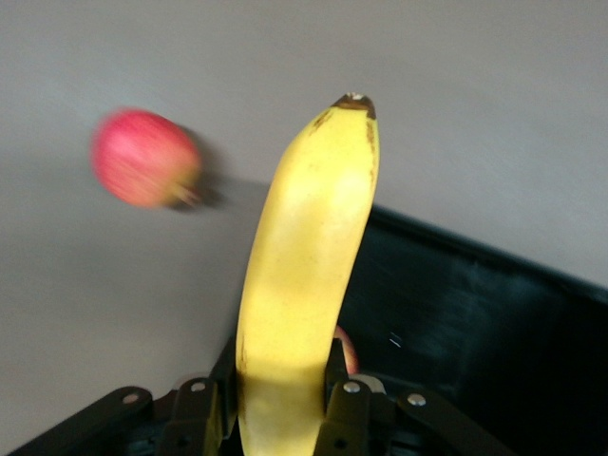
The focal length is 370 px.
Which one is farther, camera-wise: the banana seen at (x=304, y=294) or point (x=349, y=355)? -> point (x=349, y=355)
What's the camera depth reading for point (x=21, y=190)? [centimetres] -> 33.9
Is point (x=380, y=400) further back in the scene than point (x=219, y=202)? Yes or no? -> no
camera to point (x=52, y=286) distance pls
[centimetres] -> 35.5
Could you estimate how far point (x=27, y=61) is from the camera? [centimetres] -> 32.2
